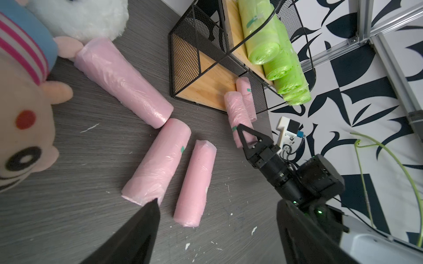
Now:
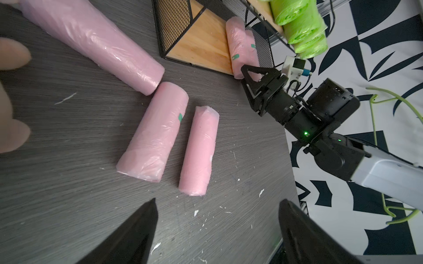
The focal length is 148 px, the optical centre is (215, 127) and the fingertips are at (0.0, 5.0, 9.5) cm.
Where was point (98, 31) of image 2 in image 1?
[127, 78]
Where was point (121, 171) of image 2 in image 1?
[125, 196]
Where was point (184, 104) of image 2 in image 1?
[186, 138]
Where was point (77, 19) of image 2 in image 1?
[113, 70]
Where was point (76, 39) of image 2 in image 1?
[109, 84]
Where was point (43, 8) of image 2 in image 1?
[91, 62]
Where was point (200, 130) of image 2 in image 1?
[198, 162]
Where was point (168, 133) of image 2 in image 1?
[170, 163]
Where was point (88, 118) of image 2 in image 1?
[104, 146]
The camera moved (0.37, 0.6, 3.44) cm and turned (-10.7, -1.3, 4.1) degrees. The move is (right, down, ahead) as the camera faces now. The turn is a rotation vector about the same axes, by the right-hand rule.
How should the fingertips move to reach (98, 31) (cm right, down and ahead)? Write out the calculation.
Same point in image 1: (127, 78)
Lens distortion: small
Without the rotation = (127, 78) rotated by (10.7, 1.3, -4.1) degrees = (120, 53)
Parallax in x = 120 - 98 = 22 px
Pixels from centre = 120 - 215 = -95 px
Depth = (focal length · move right - pixels from centre · move ahead) / parallax = (148 · 0.37 - (-95) · 3.44) / 22 = (54.76 - (-326.8)) / 22 = 381.56 / 22 = 17.3 cm
Right of the camera ≈ -13.7 cm
Down from the camera ≈ -10.5 cm
From the fingertips = (right, down, depth) - fingertips = (-13.7, -10.5, 17.3) - (0.0, 5.0, 9.5) = (-13.7, -15.5, 7.8) cm
Between the fingers? no
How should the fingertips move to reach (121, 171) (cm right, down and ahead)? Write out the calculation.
Same point in image 1: (125, 196)
Lens distortion: small
Without the rotation = (125, 196) rotated by (10.7, 1.3, -4.1) degrees = (139, 170)
Parallax in x = 139 - 121 = 18 px
Pixels from centre = 139 - 215 = -76 px
Depth = (focal length · move right - pixels from centre · move ahead) / parallax = (148 · 0.37 - (-76) · 3.44) / 18 = (54.76 - (-261.44)) / 18 = 316.2 / 18 = 17.6 cm
Right of the camera ≈ -11.2 cm
Down from the camera ≈ 4.9 cm
From the fingertips = (right, down, depth) - fingertips = (-11.2, 4.9, 17.6) - (0.0, 5.0, 9.5) = (-11.2, -0.1, 8.1) cm
Between the fingers? no
